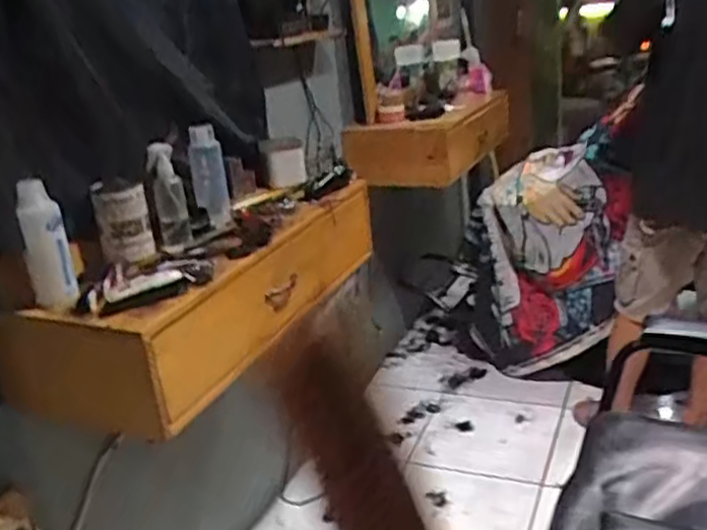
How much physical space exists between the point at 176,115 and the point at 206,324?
0.399 meters

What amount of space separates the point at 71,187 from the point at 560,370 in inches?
68.19

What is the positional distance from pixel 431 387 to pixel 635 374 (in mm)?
658

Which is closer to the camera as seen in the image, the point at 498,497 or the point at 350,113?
the point at 498,497

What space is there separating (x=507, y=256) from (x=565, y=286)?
211mm

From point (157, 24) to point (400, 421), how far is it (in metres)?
1.396

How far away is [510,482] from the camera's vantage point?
194.3 centimetres

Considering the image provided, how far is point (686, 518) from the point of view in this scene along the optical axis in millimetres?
1004

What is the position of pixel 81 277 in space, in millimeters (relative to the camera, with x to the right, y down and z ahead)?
(-461, 22, 1222)

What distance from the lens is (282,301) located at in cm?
131.1

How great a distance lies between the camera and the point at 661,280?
1911mm

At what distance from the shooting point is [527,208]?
2203 mm

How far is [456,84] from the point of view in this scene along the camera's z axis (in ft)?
8.308

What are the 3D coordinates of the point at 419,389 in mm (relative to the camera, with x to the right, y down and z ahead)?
(221, 421, 2433)

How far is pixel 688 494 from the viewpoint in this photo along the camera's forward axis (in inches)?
40.82

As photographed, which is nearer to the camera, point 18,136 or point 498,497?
point 18,136

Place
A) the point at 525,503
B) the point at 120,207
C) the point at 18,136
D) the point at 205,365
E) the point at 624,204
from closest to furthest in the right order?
the point at 18,136 → the point at 120,207 → the point at 205,365 → the point at 525,503 → the point at 624,204

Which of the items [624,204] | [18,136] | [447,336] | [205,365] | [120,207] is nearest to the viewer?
[18,136]

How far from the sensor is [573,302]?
7.286ft

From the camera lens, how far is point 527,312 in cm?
226.6

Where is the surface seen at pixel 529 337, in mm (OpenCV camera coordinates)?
(571, 235, 2331)

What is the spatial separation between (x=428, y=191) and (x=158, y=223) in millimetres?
1085

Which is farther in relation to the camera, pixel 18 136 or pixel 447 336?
pixel 447 336
